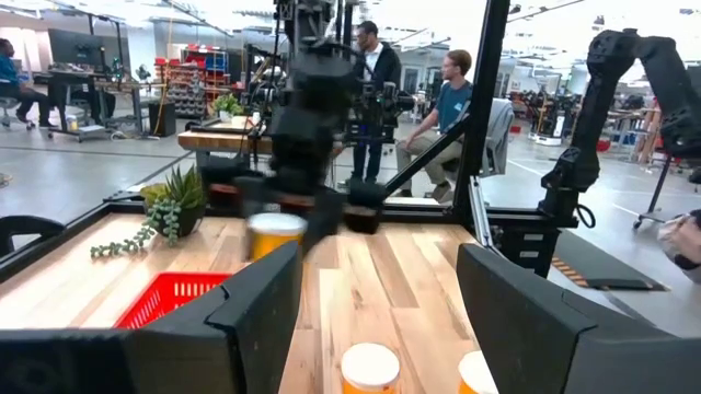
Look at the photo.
What's the left-right separation from the fingertips to the basket near x=176, y=288?
[A] left: 210 mm [B] right: 210 mm
A
how much up/down does the arm need to go, in the gripper's own frame, to face the basket near x=176, y=288 straight on
[A] down: 174 mm [B] up: 174 mm
A
Along the tool's pointing axis, how far past the tip is the basket near x=176, y=288?
[A] 478 mm [B] 244 mm [C] 935 mm
B
